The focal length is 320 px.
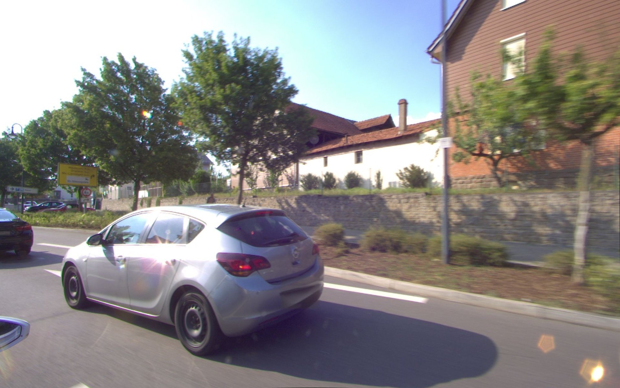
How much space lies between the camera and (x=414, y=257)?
7354mm

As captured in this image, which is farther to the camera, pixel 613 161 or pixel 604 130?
pixel 613 161

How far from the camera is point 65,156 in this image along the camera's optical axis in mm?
22086

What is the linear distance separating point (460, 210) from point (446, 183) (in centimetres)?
371

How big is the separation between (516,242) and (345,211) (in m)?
7.59

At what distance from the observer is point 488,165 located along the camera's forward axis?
14.2 metres

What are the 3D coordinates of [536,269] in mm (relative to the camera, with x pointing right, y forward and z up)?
(4321, 6052, -1267)

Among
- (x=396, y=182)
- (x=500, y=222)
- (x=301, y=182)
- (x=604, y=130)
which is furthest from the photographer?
(x=301, y=182)

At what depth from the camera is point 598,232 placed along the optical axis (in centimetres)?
912

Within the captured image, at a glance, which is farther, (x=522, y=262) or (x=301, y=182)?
(x=301, y=182)

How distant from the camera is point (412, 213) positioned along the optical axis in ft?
44.1

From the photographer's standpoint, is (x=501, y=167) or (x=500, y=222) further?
(x=501, y=167)

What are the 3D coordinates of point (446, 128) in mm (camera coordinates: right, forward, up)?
(5792, 13481, 2906)

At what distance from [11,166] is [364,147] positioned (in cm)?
3043

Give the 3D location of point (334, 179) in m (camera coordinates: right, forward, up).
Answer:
(1.59, 20.76, 1.27)

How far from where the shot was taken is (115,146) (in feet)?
53.5

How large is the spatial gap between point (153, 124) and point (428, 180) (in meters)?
14.5

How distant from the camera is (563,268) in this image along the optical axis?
5.38 m

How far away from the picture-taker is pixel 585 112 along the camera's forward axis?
14.8ft

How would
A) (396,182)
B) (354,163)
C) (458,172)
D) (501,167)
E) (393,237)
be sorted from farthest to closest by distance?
(354,163), (396,182), (458,172), (501,167), (393,237)

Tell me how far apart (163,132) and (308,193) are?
28.1 feet

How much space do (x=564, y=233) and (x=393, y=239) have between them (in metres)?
5.92

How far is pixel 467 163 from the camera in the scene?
473 inches
